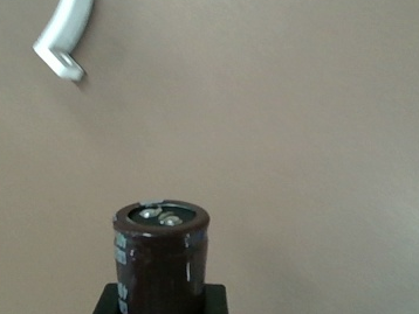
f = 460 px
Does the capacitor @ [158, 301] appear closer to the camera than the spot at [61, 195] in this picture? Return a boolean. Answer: true
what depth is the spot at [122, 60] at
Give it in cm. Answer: 30.4 cm
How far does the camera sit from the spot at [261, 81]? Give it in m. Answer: 0.296 m
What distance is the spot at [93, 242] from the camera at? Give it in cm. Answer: 32.9 cm
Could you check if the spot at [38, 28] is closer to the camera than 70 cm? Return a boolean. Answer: true
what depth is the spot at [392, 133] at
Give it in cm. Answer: 29.2 cm
